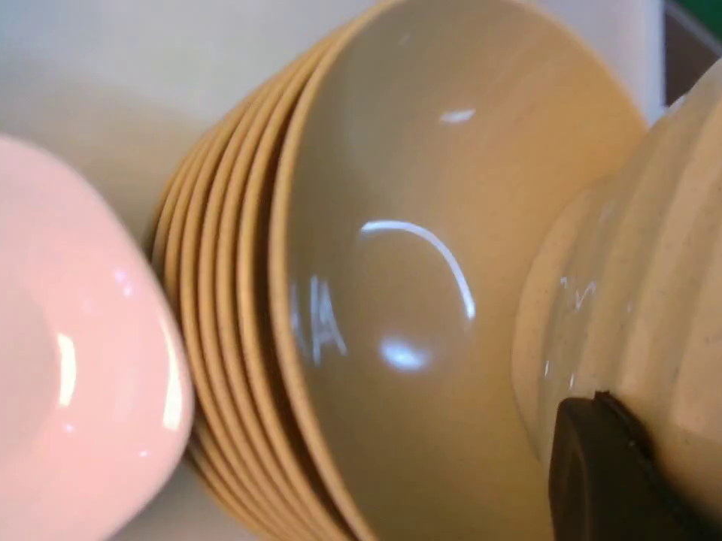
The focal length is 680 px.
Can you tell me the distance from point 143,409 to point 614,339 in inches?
5.88

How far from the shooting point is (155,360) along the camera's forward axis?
8.12 inches

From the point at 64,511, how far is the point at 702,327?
18.2 cm

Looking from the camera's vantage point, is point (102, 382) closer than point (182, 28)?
Yes

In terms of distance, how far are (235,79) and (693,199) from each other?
32.6cm

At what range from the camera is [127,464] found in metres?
0.205

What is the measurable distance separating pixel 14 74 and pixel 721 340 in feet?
1.064

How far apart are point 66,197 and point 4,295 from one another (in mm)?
35

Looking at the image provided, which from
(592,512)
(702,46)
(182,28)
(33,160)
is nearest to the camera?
(592,512)

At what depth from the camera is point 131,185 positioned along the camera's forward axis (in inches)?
13.21

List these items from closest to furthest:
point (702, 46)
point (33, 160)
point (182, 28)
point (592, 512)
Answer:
1. point (592, 512)
2. point (33, 160)
3. point (182, 28)
4. point (702, 46)

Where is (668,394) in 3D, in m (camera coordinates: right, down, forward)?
(0.041, 0.017, 0.091)

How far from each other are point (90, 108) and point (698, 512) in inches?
12.56

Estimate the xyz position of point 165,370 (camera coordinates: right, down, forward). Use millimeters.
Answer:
(-59, 30, 206)

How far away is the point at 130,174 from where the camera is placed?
337mm

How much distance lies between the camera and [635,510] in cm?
8.4

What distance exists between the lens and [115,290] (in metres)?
0.205

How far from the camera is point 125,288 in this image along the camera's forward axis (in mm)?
205

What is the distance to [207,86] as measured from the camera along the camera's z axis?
0.372 meters

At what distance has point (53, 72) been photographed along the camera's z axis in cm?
32.7

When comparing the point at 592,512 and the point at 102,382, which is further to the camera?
the point at 102,382

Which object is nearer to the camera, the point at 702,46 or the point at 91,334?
the point at 91,334

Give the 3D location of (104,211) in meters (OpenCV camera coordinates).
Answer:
(-0.074, -0.017, 0.199)
